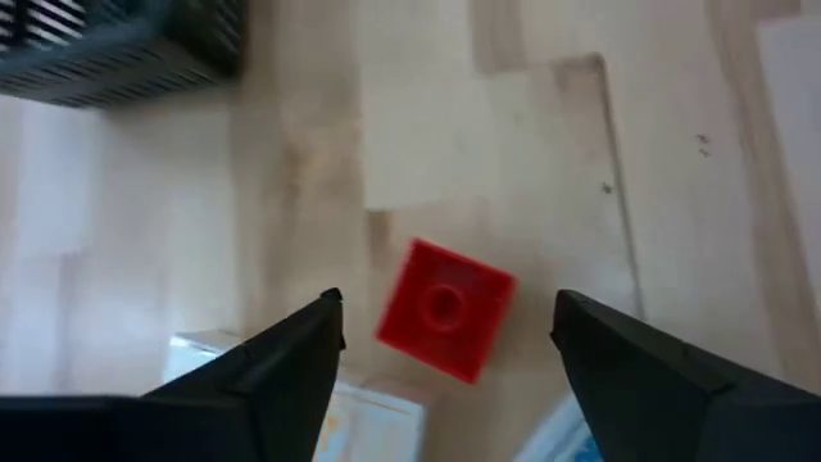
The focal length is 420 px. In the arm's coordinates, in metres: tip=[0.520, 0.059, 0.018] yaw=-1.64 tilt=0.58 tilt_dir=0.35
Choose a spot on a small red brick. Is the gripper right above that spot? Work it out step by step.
Small red brick: at (445, 308)
Where the gripper would land: (459, 307)
Error right in the picture: about -0.004 m
Error up in the picture: about 0.000 m
Picture right, in the arm's axes = (cos(yaw), sin(yaw)) = (cos(-1.64), sin(-1.64)) = (-0.069, -0.998)
Picture up, in the arm's axes = (-sin(yaw), cos(yaw)) = (0.998, -0.069)
Move = error right * picture right + error up * picture up = -0.004 * (-0.069, -0.998) + 0.000 * (0.998, -0.069) = (0.000, 0.004) m
Target = tip + move = (0.520, 0.059) + (0.000, 0.004) = (0.520, 0.063) m
Length of the move = sqrt(0.000^2 + 0.004^2) = 0.004 m
Lined up (within 0.02 m)? 0.004 < 0.02, so yes
